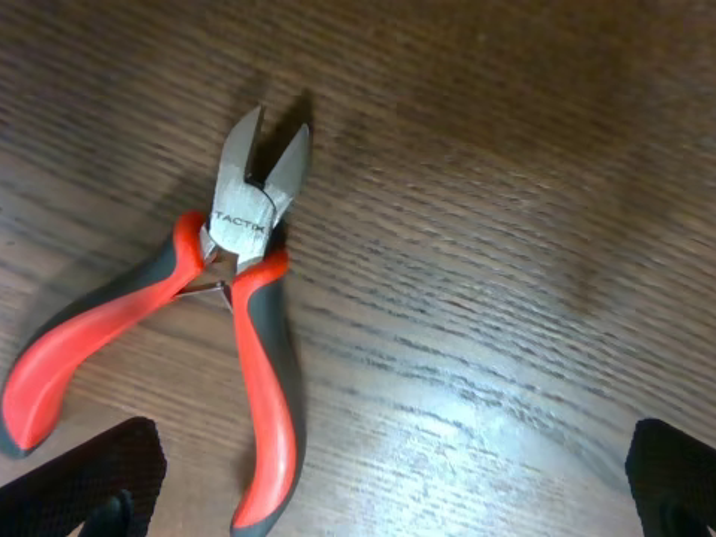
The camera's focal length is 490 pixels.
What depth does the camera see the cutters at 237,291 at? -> About 10.3 centimeters.
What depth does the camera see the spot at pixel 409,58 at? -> About 9.6 centimeters.
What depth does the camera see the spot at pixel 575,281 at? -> About 10.9 centimeters.
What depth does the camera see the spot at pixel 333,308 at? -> About 11.7 centimeters.
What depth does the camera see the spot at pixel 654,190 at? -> About 10.0 centimeters.
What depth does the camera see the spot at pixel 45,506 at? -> About 6.8 centimeters.
